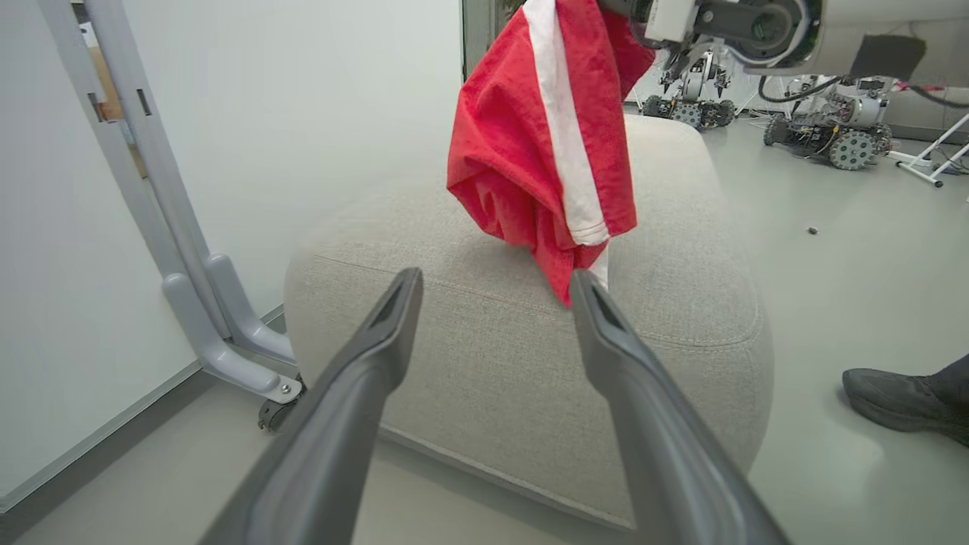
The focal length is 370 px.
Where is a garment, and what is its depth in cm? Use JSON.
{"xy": [540, 179], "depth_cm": 28.9}
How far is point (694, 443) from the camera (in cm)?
6.1
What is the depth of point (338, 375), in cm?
7.2
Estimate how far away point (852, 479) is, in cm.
51.7
